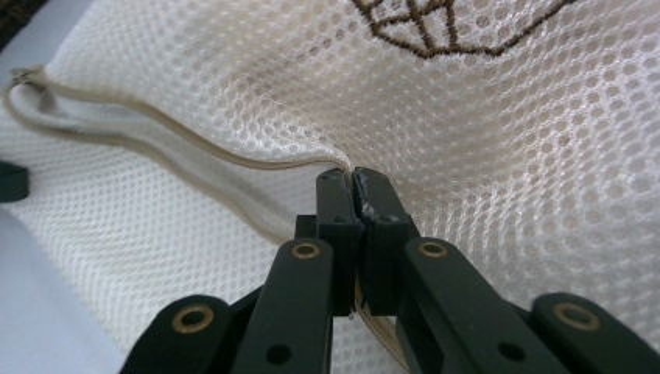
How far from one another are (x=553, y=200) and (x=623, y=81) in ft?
0.128

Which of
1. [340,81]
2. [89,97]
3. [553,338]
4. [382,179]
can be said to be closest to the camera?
[553,338]

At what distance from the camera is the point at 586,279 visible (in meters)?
0.090

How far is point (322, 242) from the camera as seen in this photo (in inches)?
3.01

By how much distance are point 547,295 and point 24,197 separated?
22.4 centimetres

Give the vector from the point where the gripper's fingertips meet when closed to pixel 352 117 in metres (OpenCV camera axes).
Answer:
(0.000, -0.034, 0.024)

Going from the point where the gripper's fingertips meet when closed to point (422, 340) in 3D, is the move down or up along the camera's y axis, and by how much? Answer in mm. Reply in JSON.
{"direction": "down", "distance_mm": 25}

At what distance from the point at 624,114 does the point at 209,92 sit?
143 mm

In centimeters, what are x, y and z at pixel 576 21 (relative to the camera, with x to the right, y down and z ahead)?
(7.7, -5.2, 10.5)

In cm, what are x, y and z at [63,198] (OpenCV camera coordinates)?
(-13.7, 0.6, 17.3)

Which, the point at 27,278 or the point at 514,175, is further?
the point at 27,278

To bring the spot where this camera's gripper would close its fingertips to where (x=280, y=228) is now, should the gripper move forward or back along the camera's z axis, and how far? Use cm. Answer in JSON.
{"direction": "forward", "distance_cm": 2.5}

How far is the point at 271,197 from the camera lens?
0.143m

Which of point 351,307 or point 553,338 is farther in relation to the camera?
point 351,307

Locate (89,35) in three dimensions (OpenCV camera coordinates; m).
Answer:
(-0.115, -0.072, 0.160)

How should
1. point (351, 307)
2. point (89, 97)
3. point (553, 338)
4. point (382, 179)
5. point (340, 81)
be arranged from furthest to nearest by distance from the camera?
1. point (89, 97)
2. point (340, 81)
3. point (382, 179)
4. point (351, 307)
5. point (553, 338)

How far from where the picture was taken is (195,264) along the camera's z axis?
143 millimetres

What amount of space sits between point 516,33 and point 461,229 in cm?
6.7

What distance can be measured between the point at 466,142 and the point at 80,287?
173 millimetres

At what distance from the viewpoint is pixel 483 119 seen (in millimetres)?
114

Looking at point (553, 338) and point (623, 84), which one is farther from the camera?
point (623, 84)

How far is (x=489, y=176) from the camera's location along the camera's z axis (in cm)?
11.5

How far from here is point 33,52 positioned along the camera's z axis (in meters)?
0.224

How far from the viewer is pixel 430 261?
70 millimetres

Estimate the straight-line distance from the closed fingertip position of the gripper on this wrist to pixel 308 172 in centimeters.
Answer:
3.2

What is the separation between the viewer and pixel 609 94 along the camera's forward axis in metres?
0.097
